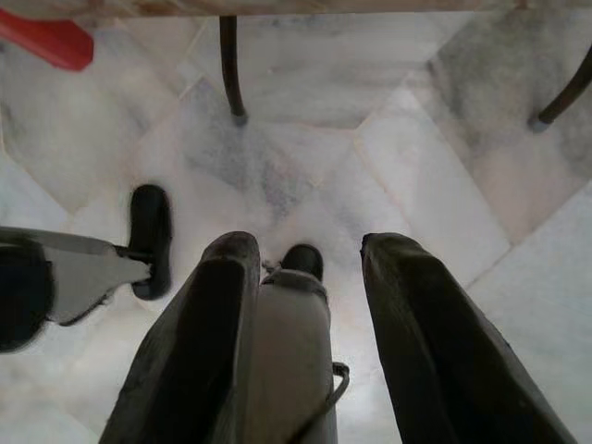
Input: I need the actual distance from the spot at pixel (x=159, y=59) to the spot at pixel (x=46, y=307), not the on-screen one. [inches] Round it. Number only.
Output: 18
Input: I need the actual distance from the spot at pixel (x=178, y=82) to the spot at pixel (x=269, y=165), not the on-screen one. [inches] Round it. Number only.
Output: 8
Input: I need the actual distance from the spot at pixel (x=299, y=241) to the spot at pixel (x=326, y=182), not the on-screen one. [inches] Round it. Number only.
Output: 4
Input: Which of the spot at pixel (x=46, y=307) and the spot at pixel (x=178, y=82) is at the front, depth-wise?
Output: spot at pixel (x=46, y=307)
Input: From this vantage point, how far off is the spot at pixel (x=269, y=165), in inches? Round it. Number only.
Output: 25
